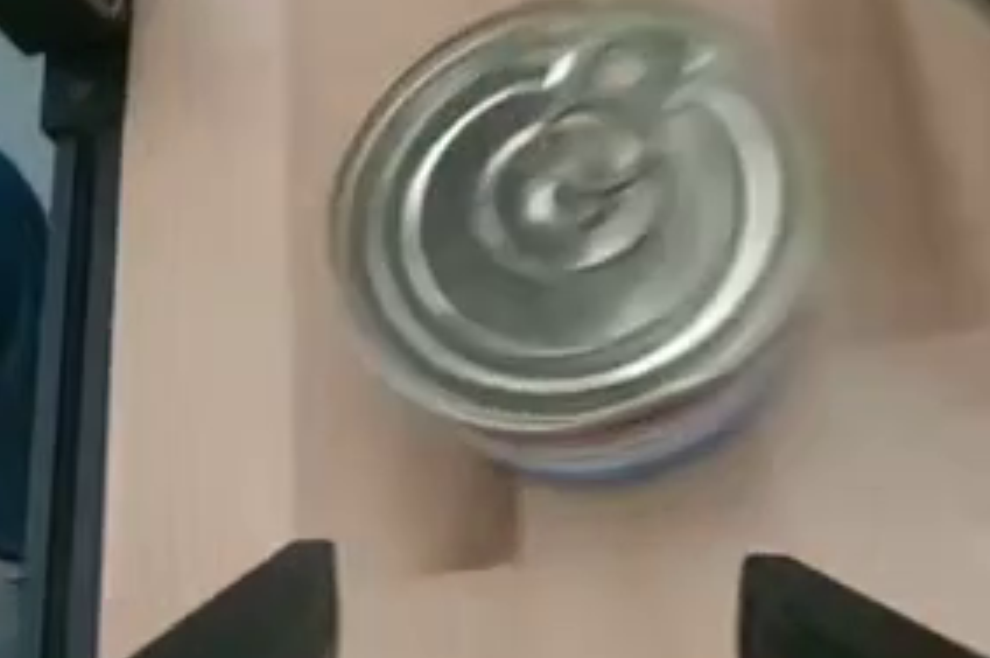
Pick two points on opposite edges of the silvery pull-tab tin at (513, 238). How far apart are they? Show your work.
Physical size ≈ 8.3 cm
Edges: (334, 238), (813, 238)
Apparent size = 813 − 334 = 479 px
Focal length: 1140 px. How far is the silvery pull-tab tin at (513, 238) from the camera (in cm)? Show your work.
Distance from the camera = focal length × physical size ÷ apparent size = 1140 × 8.3 ÷ 479 = 19.8 cm
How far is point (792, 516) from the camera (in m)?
0.204
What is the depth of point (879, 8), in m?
0.238
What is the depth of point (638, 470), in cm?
21.5
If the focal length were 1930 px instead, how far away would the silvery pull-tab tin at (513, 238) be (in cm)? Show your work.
Distance from the camera = focal length × physical size ÷ apparent size = 1930 × 8.3 ÷ 479 = 33.4 cm
